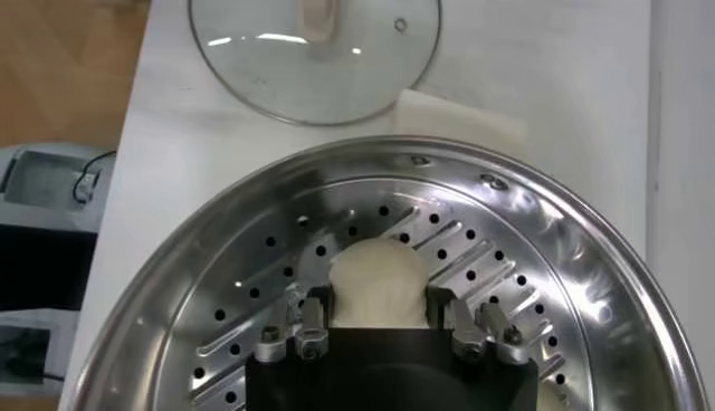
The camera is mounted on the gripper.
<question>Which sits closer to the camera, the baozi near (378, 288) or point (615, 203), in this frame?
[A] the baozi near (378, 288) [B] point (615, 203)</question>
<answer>A</answer>
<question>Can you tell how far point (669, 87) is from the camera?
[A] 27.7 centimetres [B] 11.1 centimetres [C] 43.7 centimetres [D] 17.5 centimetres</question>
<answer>C</answer>
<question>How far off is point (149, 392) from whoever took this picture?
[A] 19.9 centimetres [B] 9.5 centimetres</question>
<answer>A</answer>
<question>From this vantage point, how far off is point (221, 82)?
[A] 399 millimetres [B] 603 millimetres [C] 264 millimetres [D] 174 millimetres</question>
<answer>A</answer>
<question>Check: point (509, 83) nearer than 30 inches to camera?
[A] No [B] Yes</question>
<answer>B</answer>
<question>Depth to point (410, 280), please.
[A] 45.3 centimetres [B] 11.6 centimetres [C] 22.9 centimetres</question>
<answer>C</answer>
